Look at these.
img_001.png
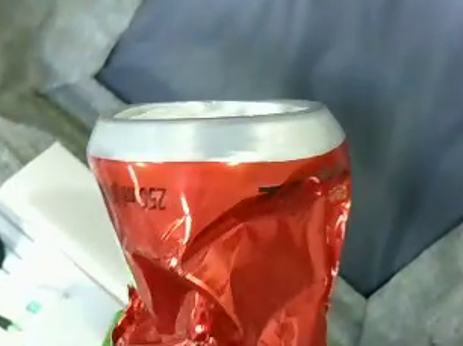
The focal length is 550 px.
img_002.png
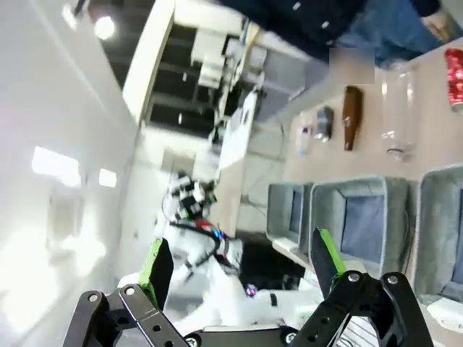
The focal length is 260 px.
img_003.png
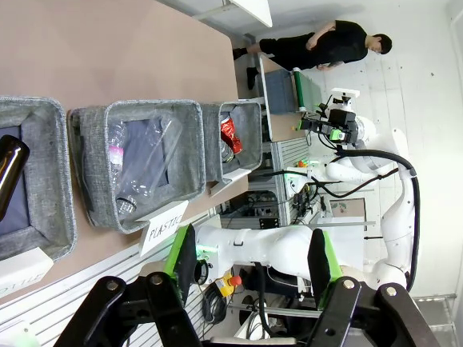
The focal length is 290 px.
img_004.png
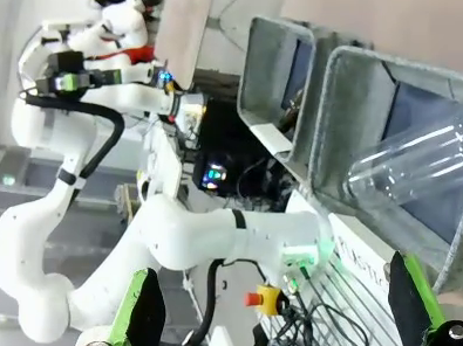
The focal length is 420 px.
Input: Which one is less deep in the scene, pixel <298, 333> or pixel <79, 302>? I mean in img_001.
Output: pixel <298, 333>
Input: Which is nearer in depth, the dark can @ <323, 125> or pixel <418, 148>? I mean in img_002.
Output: pixel <418, 148>
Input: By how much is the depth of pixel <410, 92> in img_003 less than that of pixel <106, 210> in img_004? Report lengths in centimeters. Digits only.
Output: 295.5
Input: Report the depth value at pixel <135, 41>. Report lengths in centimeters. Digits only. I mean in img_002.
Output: 382.6
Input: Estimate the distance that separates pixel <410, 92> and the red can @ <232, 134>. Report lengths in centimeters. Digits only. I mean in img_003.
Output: 206.8
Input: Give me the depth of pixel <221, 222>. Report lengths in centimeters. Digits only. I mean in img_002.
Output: 243.4
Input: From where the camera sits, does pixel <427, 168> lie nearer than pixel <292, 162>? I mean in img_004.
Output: Yes.
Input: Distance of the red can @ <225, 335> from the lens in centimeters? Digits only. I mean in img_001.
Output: 10.3
